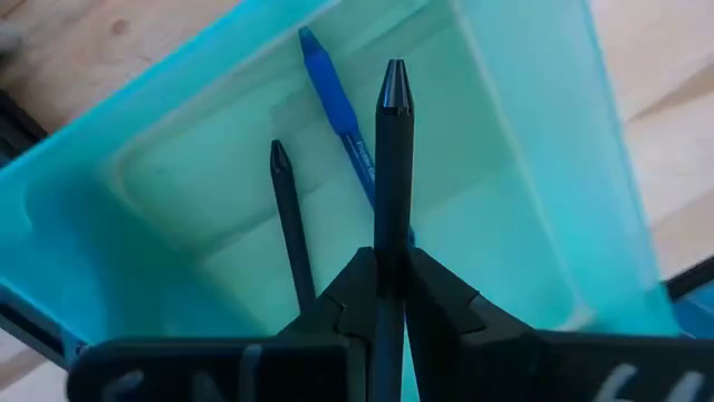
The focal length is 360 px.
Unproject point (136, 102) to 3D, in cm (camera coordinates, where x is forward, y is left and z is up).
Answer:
(15.3, 9.5, 4.4)

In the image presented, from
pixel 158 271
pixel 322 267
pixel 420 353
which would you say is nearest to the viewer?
pixel 420 353

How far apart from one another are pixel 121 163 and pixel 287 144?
2.98 inches

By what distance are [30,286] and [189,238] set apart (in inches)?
2.92

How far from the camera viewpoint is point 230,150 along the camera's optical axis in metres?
0.168

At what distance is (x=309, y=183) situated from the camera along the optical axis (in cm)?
18.0

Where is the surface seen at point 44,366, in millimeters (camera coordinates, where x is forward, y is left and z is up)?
(201, 177, -91)

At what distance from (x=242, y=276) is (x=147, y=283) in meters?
0.050

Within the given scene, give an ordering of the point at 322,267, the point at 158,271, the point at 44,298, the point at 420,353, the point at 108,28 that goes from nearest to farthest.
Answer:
the point at 420,353
the point at 44,298
the point at 108,28
the point at 158,271
the point at 322,267

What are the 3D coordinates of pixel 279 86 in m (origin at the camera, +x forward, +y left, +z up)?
(0.160, 0.036, 0.052)

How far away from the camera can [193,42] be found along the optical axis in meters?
0.148

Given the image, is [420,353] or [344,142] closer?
[420,353]

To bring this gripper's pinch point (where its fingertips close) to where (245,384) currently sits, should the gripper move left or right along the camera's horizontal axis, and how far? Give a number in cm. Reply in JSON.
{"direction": "left", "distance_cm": 2.1}

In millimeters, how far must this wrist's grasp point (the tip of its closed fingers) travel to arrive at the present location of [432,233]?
96

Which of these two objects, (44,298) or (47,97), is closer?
(44,298)

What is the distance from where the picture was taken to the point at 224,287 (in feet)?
0.645

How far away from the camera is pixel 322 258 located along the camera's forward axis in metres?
0.198

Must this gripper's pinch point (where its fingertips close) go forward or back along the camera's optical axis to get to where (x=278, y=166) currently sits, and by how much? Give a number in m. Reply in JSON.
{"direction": "forward", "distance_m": 0.059}

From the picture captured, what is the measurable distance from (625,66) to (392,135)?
15.9 centimetres

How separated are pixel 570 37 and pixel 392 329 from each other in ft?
0.526

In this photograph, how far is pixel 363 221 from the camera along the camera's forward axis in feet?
0.631

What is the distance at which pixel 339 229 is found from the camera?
192mm

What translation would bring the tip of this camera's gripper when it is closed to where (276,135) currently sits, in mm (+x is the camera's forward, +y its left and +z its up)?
(59, 49, 51)

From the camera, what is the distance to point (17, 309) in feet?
0.547

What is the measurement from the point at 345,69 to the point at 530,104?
0.307 ft

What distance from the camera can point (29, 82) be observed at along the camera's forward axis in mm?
146

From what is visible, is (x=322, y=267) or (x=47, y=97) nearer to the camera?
(x=47, y=97)
